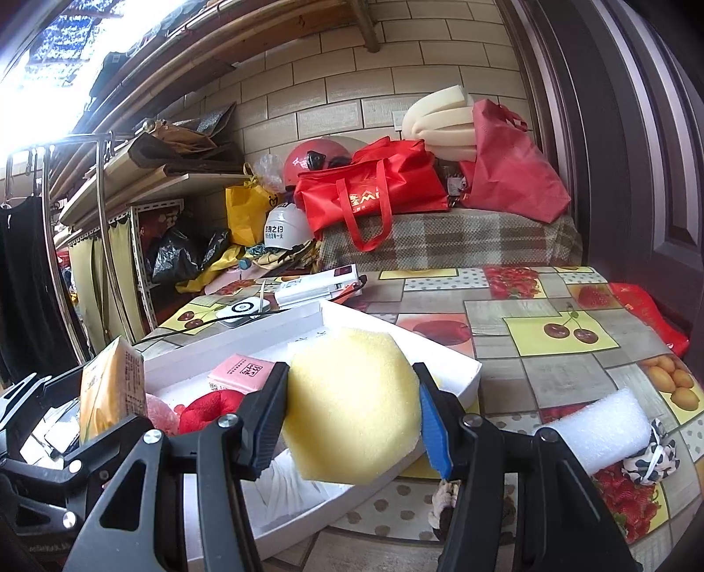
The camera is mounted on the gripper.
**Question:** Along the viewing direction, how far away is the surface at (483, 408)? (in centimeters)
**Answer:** 20.4

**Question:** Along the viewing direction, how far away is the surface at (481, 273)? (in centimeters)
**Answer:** 48.1

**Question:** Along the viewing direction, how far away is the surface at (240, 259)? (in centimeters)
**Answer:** 88.1

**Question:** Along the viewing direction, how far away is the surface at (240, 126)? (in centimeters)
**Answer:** 98.0

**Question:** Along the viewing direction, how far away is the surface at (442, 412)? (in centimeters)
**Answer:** 8.0

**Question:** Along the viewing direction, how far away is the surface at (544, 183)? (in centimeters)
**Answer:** 48.4

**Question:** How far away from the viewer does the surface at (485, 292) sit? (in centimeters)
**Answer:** 42.6

